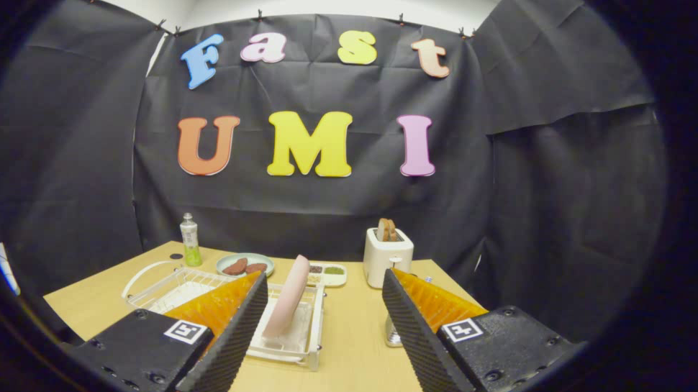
(1) Where in the image do you see a dish rack, and how far from the camera (in centimeters)?
Solution: (291, 342), 35.0cm
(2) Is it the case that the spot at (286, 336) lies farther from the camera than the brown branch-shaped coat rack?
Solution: Not in view
(3) Estimate depth: the spot at (492, 208). Use centimeters. Leave out the unit.
Solution: 95.5
(4) The toaster is it farther from camera than the spot at (403, 126)?
Solution: Nope
(5) I'm checking: the spot at (326, 13) further than 70cm from the camera?
Solution: Yep
